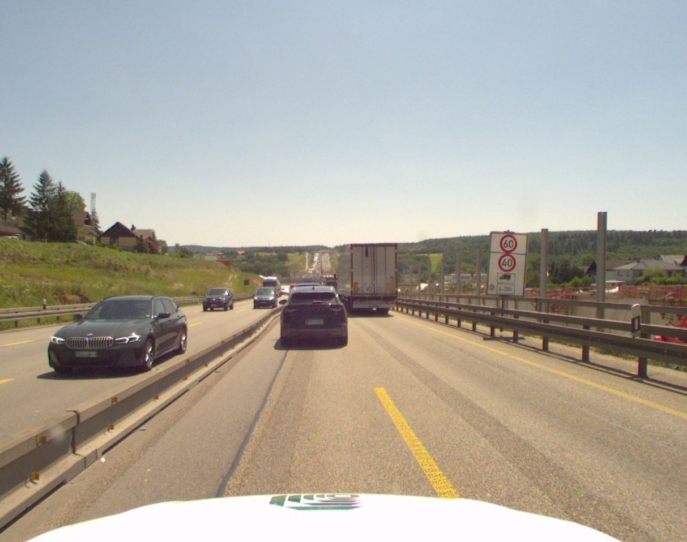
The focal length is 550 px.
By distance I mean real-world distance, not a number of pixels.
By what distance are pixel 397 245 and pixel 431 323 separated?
8.12m

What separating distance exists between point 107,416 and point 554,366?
8409 millimetres

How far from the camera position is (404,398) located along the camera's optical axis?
25.2ft

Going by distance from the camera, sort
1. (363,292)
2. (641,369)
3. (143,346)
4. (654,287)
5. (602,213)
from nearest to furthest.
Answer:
(641,369), (143,346), (602,213), (363,292), (654,287)

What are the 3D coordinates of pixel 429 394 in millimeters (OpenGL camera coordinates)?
(1200, -1756, -7931)

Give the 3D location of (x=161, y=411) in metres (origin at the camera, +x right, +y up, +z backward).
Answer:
(-2.32, -1.76, -6.77)

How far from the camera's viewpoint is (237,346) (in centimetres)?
1336

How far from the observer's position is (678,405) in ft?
23.8

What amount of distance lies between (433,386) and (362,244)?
2207 cm

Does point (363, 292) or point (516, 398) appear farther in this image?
point (363, 292)

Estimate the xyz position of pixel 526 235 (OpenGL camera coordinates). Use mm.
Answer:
(5534, 1038, -17263)

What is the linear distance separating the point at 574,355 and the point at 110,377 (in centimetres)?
967

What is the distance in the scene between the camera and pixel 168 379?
24.5 ft

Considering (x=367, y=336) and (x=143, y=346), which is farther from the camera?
(x=367, y=336)

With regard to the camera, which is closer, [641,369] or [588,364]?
[641,369]

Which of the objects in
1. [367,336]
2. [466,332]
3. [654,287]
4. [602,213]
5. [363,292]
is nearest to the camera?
[367,336]

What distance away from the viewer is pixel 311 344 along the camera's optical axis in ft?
48.9

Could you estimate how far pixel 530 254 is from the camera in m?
17.7

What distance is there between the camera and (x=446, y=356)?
12.5 m

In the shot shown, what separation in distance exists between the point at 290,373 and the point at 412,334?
28.8 ft

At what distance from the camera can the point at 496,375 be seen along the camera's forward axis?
9.66 meters

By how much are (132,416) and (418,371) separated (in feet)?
18.5

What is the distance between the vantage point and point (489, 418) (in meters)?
6.54
